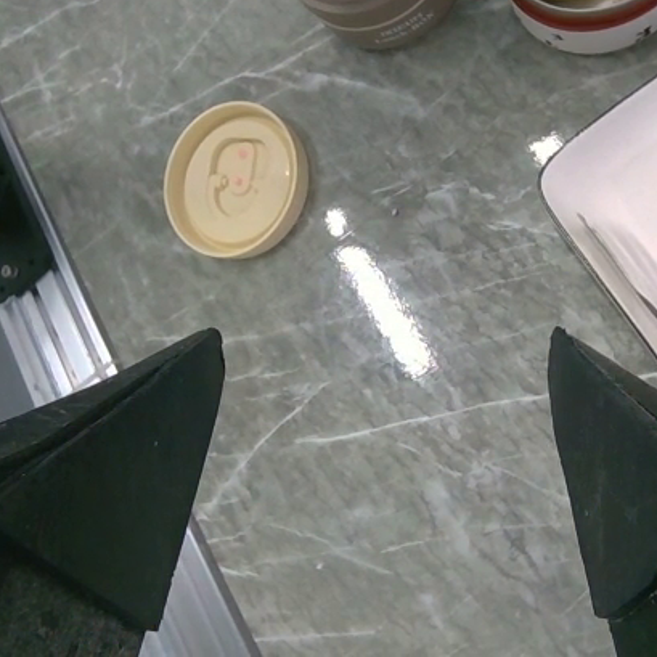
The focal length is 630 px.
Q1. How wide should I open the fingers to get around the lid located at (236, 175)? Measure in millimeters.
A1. 116 millimeters.

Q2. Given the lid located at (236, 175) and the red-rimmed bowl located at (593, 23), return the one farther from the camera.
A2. The lid.

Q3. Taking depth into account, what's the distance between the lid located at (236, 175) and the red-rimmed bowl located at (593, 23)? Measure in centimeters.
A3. 27.3 centimeters.

